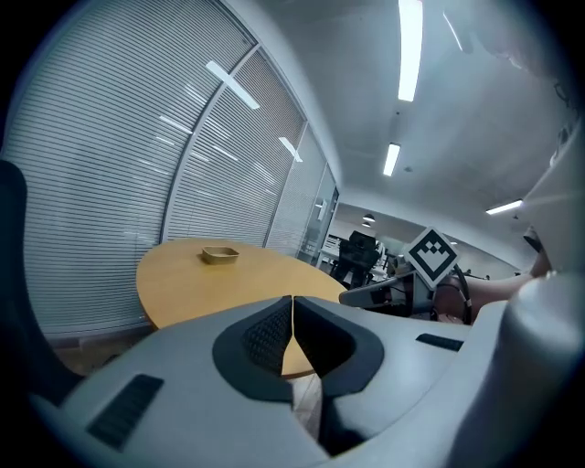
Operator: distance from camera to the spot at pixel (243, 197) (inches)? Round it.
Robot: Roughly 51in.
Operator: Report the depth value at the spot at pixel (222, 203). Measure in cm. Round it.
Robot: Approximately 111cm.
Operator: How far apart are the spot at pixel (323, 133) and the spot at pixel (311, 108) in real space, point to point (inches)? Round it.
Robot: Best guess: 28in.
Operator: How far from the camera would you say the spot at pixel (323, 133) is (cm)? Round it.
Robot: Estimated at 241cm.
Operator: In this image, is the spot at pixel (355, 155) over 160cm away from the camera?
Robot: Yes.
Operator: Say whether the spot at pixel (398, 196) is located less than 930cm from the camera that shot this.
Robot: Yes.
